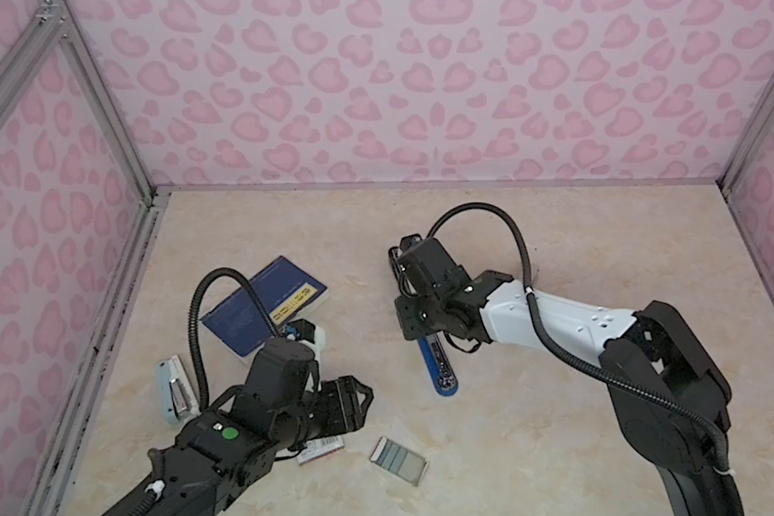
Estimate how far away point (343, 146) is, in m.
1.190
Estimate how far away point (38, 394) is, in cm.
92.7
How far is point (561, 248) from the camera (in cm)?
113.6
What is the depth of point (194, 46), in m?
1.019
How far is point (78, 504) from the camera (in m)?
0.847
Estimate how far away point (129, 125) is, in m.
1.139
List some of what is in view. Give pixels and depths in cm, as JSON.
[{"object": "red white staple box", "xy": [314, 449], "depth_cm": 88.3}, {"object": "staple tray with staples", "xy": [406, 464], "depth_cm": 87.4}, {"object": "aluminium diagonal frame bar", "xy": [37, 36], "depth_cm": 87.9}, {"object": "small white clip object", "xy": [176, 388], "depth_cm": 94.6}, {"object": "dark blue booklet", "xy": [289, 292], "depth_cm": 105.0}]
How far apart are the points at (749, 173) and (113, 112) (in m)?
1.217
